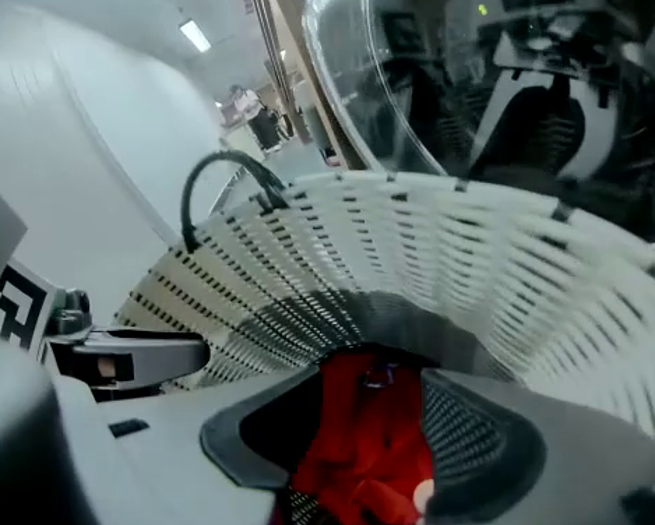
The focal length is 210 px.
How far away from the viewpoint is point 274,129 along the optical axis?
3.60m

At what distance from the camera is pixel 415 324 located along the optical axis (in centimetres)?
22.2

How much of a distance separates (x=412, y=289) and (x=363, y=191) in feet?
0.32

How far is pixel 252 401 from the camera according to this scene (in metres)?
0.06

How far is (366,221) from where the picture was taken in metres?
0.14

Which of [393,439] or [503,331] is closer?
[503,331]

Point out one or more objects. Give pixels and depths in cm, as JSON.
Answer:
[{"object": "garment", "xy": [365, 453], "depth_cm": 23.9}]

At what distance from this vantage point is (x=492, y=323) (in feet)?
0.38

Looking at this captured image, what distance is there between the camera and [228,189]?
8.874 feet

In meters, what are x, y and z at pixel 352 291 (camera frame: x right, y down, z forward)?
(0.028, 0.033, 0.237)

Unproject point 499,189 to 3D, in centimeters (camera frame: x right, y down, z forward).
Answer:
(6.8, -3.1, 6.6)

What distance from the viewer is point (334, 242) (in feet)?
0.60

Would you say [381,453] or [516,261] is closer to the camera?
[516,261]

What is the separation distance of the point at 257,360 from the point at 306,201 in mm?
266

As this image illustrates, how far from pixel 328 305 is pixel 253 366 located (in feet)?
0.54

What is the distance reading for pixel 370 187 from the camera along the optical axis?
122 mm

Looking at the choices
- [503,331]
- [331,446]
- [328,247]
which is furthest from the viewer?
[331,446]

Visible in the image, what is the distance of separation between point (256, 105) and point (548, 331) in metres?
4.49
